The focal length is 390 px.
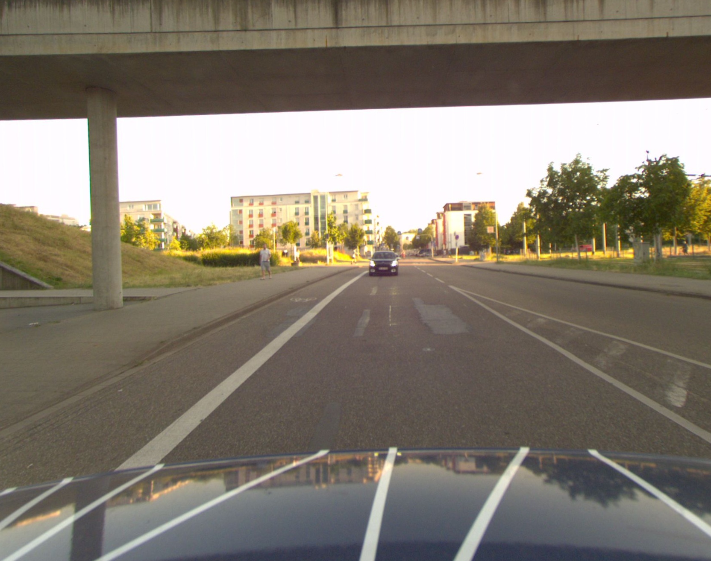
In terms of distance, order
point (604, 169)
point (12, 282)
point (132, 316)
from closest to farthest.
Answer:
point (132, 316), point (12, 282), point (604, 169)

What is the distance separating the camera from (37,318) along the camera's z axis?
422 inches

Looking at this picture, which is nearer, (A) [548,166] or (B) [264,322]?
(B) [264,322]

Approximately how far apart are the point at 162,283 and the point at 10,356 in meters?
12.3

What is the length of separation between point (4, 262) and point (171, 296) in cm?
816

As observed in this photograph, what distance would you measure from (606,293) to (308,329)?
10.5 metres

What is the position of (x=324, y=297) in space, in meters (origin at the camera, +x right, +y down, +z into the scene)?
(-0.94, 0.55, 13.49)

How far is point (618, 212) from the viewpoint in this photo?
67.0 ft

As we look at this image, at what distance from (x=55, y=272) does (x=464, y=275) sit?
20.0m

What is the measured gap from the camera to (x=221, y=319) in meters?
9.20

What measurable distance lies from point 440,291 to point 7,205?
2557 cm

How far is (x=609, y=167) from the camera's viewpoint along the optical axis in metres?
24.7

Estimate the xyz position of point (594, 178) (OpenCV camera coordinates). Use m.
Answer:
(15.55, -6.59, 23.33)

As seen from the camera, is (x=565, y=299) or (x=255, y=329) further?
(x=565, y=299)

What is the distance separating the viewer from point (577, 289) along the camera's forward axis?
46.1ft

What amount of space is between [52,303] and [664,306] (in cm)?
1716

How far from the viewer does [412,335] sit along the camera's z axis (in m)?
7.38

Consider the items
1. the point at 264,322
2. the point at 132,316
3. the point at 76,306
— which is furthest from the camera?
the point at 76,306

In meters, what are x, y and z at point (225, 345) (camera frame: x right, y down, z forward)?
(-2.23, 1.12, 7.27)

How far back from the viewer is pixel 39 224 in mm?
24271

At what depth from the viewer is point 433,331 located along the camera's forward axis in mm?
7680

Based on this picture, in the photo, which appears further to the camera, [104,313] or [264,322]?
[104,313]

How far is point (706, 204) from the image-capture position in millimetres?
38051
